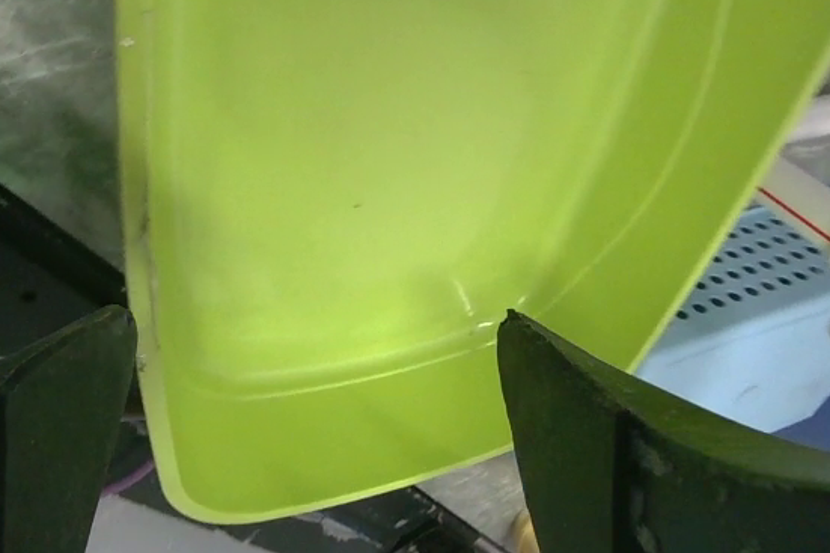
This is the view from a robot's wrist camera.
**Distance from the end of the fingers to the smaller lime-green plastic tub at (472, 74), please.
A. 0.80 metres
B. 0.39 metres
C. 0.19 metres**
C.

